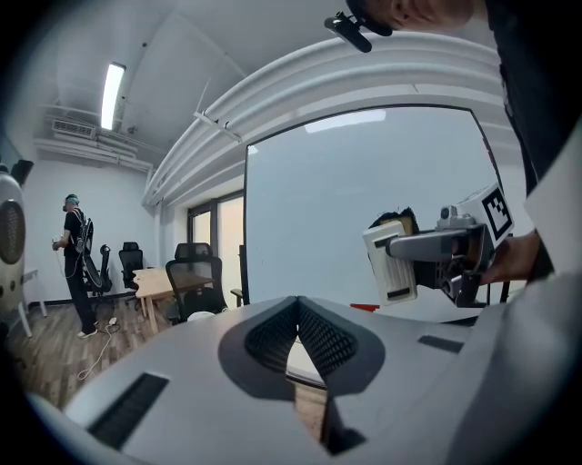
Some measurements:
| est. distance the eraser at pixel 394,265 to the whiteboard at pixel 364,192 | 0.377 metres |
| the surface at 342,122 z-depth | 0.479 metres |
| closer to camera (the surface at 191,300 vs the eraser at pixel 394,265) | the eraser at pixel 394,265 |
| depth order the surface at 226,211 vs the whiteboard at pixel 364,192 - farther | the surface at 226,211 |
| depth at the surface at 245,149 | 1.123 metres |
